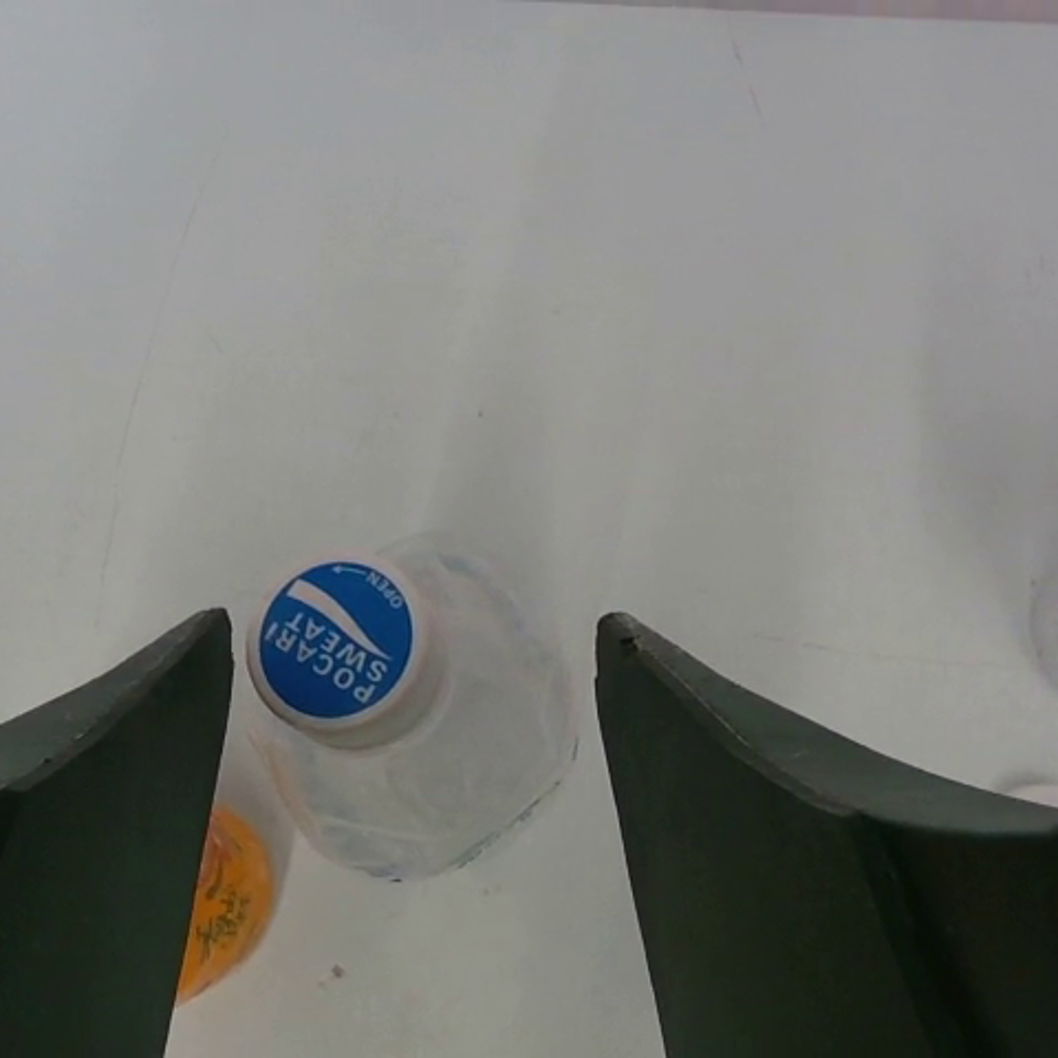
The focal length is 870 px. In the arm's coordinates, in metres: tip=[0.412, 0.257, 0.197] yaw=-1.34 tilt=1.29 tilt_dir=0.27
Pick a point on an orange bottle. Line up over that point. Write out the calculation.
Orange bottle: pixel (234, 880)
Where the gripper would land: (410, 631)
Error right in the picture ≈ -0.078 m
Error up in the picture ≈ -0.038 m
Picture right, in the arm's axes = (cos(yaw), sin(yaw)) = (cos(-1.34), sin(-1.34)) = (0.229, -0.973)
Picture up, in the arm's axes = (-sin(yaw), cos(yaw)) = (0.973, 0.229)
Move = error right × picture right + error up × picture up = -0.078 × (0.229, -0.973) + (-0.038) × (0.973, 0.229) = (-0.055, 0.067) m
Target = tip + move = (0.412, 0.257) + (-0.055, 0.067) = (0.357, 0.324) m
Distance to move = √((-0.055)² + 0.067²) = 0.087 m
Lined up already (within 0.02 m)? 0.087 ≥ 0.02, so no
